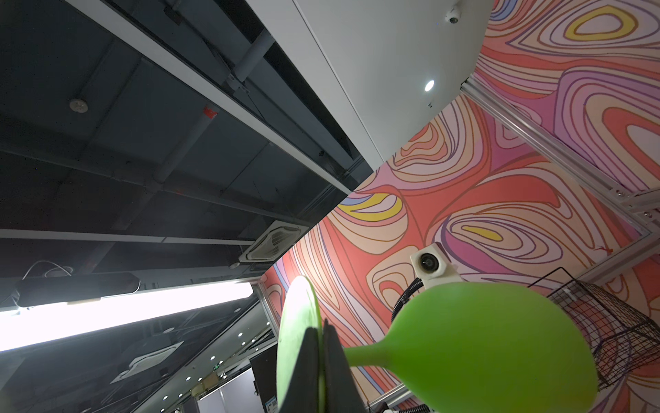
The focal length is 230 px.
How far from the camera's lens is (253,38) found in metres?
1.78

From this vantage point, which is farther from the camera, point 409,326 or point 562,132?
point 562,132

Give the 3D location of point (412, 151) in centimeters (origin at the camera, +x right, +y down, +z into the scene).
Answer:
(33.3, -17.7, 80.1)

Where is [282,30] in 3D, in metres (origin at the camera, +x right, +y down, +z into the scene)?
(-0.216, -1.034, 1.448)

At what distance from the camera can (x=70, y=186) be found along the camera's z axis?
208.0cm

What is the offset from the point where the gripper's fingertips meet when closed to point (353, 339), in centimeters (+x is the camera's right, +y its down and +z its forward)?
(12.9, 37.6, 69.3)

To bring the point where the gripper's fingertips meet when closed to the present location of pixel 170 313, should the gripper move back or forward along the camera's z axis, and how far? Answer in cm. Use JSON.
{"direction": "forward", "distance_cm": 52.4}

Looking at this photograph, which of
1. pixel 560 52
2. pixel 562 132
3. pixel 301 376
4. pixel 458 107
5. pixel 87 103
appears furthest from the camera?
pixel 87 103

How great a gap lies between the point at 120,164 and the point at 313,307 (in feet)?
9.85

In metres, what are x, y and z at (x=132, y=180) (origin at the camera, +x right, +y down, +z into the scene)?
(-1.444, -0.191, 1.816)

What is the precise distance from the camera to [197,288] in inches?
28.12

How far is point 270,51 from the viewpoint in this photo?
2.00 meters

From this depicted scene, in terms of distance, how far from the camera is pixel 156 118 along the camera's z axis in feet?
7.04

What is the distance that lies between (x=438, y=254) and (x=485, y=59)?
2.182 ft

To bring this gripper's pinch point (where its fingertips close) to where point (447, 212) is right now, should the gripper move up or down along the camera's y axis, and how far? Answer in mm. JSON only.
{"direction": "up", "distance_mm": 31}

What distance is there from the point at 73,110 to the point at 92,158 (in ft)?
1.55

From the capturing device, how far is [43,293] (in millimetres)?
377

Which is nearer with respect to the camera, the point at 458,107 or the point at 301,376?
the point at 301,376

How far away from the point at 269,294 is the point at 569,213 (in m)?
0.99

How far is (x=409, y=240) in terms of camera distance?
75.8 cm

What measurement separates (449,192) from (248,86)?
2.05 meters

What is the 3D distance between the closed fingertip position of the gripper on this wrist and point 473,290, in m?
0.07

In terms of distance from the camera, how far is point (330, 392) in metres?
0.06

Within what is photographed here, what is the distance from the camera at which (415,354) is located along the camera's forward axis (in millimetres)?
94

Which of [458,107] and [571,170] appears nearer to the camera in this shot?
[571,170]

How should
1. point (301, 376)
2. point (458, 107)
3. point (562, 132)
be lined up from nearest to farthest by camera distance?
point (301, 376), point (562, 132), point (458, 107)

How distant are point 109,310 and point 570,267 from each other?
1084 millimetres
